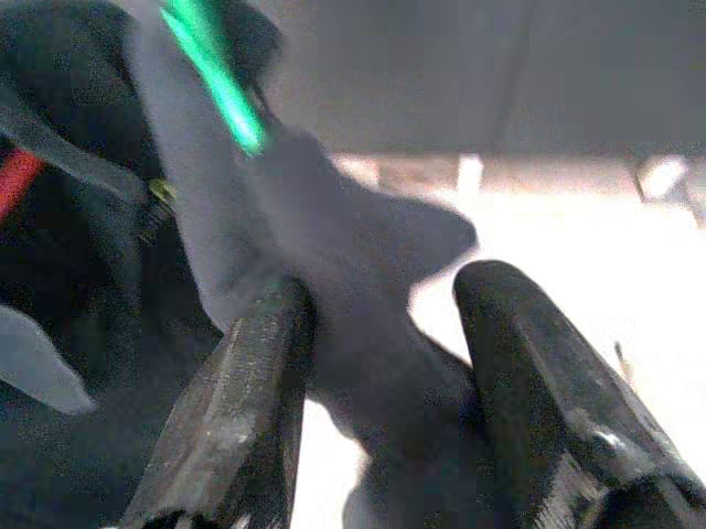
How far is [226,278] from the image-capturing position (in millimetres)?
103

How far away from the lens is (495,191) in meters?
0.995

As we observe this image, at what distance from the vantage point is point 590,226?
36.80 inches

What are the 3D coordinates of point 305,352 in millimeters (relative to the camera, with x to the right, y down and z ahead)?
(-9, 16, 82)

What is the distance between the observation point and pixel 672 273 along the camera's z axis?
2.873 feet

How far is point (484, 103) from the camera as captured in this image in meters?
0.650

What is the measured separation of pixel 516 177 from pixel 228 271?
100.4 cm

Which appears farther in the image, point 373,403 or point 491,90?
point 491,90

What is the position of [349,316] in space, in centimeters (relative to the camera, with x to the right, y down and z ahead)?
(-0.1, 1.1, 9.1)

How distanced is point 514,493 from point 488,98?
659 millimetres

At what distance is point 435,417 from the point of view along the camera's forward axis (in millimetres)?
92

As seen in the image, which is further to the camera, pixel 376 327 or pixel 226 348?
pixel 376 327

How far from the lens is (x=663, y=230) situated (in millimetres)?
916

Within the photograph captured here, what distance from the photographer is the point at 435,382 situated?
93mm

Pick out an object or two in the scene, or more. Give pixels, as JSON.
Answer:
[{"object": "pale grey hanger", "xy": [353, 276]}, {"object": "green hook", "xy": [215, 66]}]

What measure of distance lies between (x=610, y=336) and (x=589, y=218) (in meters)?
0.258

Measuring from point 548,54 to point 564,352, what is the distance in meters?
0.618
